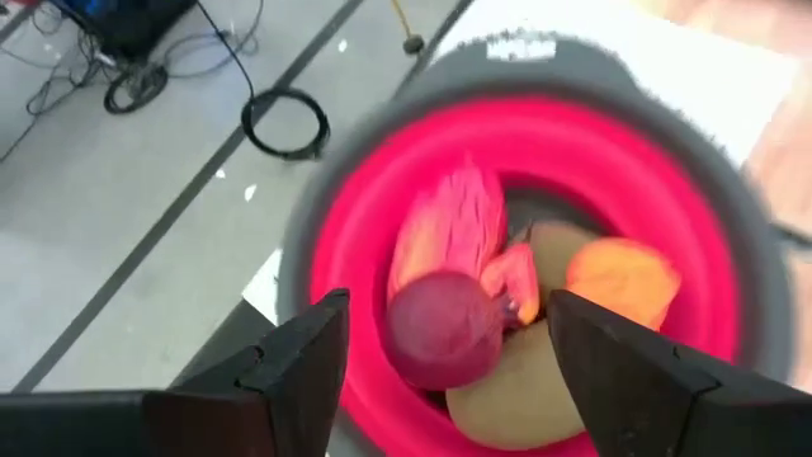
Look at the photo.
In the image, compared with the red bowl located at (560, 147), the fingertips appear lower.
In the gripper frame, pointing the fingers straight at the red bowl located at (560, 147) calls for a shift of 6.9 cm right and 2.4 cm up.
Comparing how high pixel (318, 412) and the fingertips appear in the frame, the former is lower.
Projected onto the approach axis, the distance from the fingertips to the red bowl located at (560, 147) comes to 12.2 cm.
